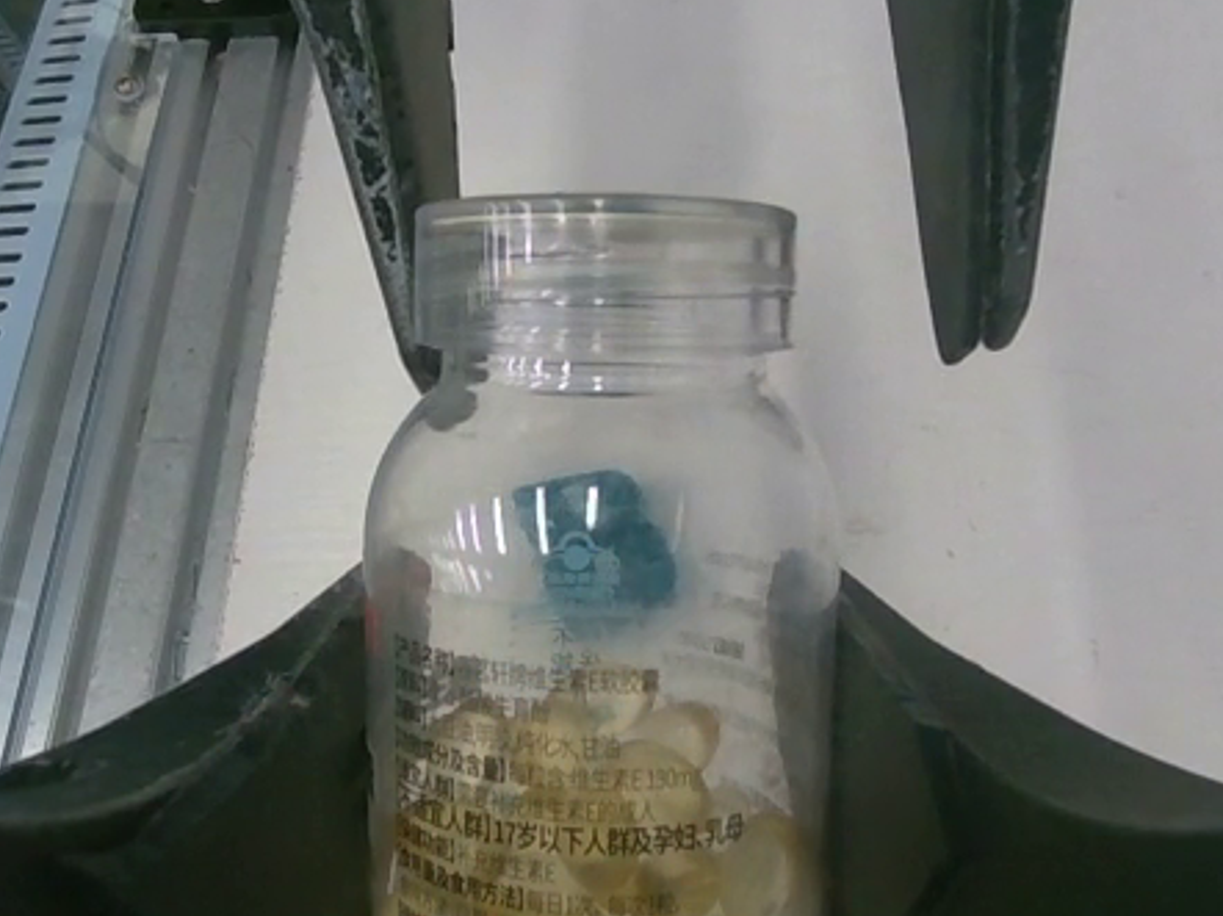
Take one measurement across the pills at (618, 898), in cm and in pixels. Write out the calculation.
Physical span ≈ 4.0 cm
Opposite edges: (391, 898), (806, 898)
Span in the image = 806 - 391 = 415 px
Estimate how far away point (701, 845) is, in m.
0.10
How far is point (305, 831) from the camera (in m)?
0.09
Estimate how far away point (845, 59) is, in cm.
42.0
